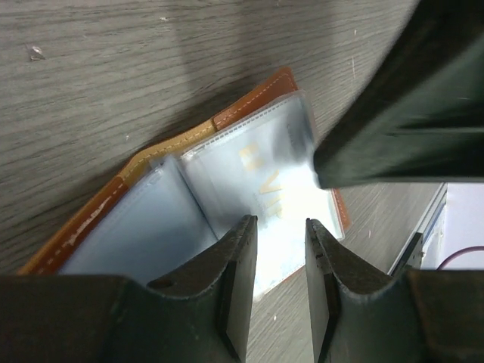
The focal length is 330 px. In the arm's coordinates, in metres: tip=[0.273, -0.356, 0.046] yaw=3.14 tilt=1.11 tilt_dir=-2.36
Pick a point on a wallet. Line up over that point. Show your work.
Wallet: at (230, 170)
Spot straight below the gripper: (266, 219)
Gap right in the image ≈ -0.019 m
Gap up in the image ≈ 0.025 m
Image right, in the arm's axes = (cos(yaw), sin(yaw)) = (cos(3.14), sin(3.14)) = (-1.000, 0.002)
Image up, in the arm's axes = (-sin(yaw), cos(yaw)) = (-0.002, -1.000)
Move = gap right × image right + gap up × image up = -0.019 × (-1.000, 0.002) + 0.025 × (-0.002, -1.000) = (0.019, -0.025) m
Goal = tip + move = (0.273, -0.356) + (0.019, -0.025) = (0.292, -0.381) m
Length of the move = √(0.019² + (-0.025)²) = 0.031 m
Lined up to begin with (within 0.02 m)? 0.031 ≥ 0.02, so no
